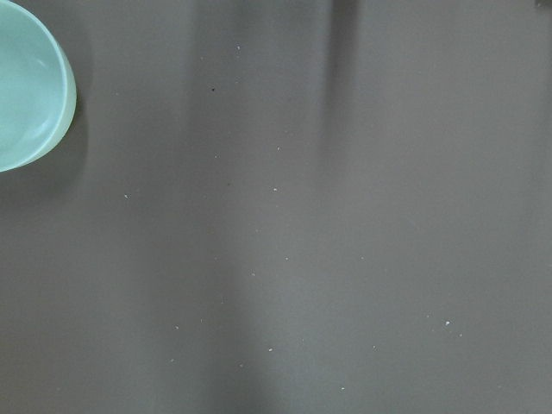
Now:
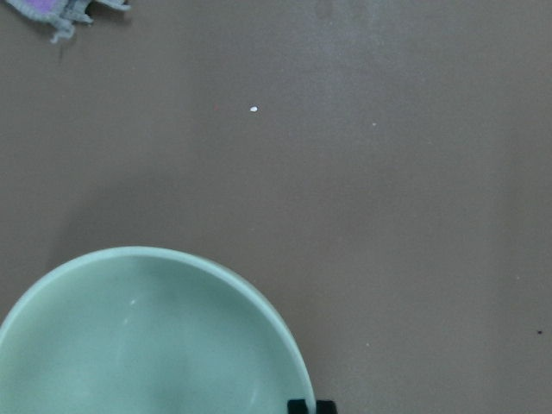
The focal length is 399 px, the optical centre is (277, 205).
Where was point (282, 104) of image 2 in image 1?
out of view
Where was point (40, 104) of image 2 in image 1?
out of view
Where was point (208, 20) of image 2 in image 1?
out of view
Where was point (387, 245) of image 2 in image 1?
[130, 34]
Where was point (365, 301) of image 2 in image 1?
[117, 67]
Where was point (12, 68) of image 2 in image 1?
out of view
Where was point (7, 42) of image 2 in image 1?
out of view
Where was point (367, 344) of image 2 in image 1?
[118, 92]
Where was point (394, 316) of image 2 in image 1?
[133, 76]
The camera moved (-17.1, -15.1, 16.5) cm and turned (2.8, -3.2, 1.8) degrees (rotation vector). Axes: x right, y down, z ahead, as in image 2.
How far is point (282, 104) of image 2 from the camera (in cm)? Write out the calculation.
In image 1: out of view, so can't triangulate
Depth ≈ 20.6 cm
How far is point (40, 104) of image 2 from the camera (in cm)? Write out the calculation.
In image 1: out of view, so can't triangulate
Depth ≈ 21.2 cm
